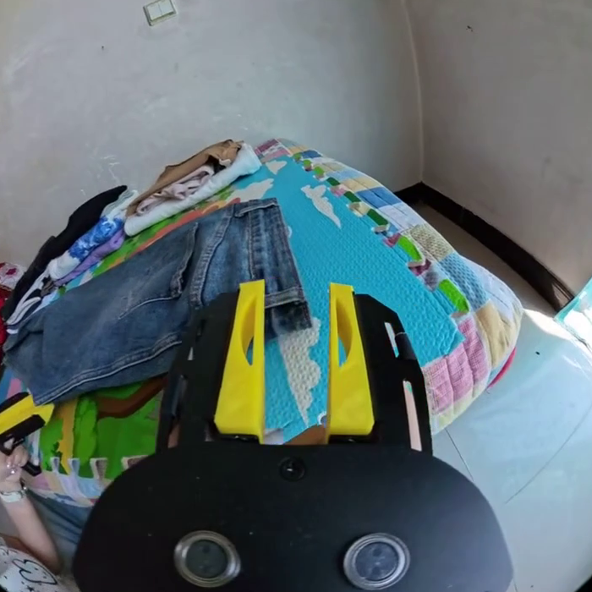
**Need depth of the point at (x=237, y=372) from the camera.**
Approx. 0.07 m.

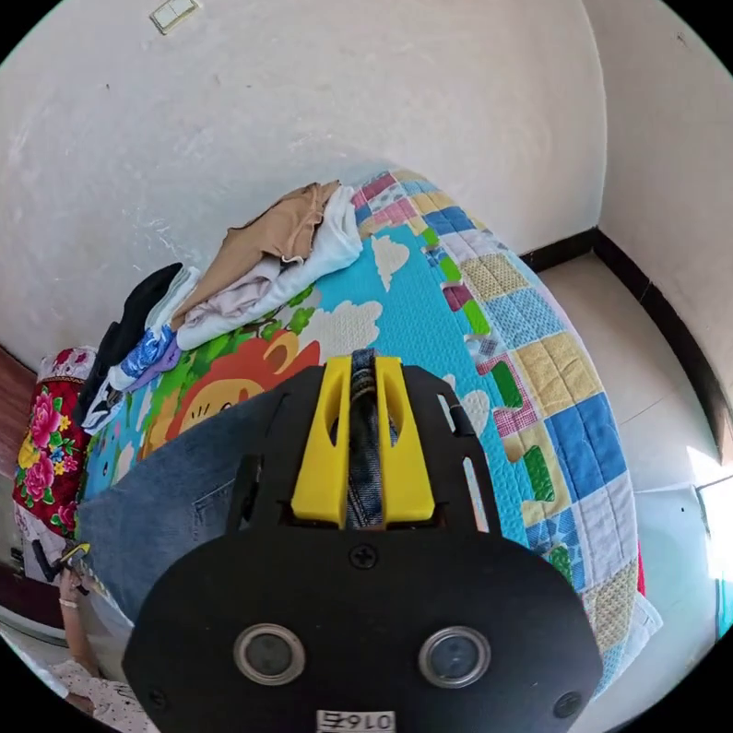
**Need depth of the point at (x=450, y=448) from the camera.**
Approx. 0.07 m.

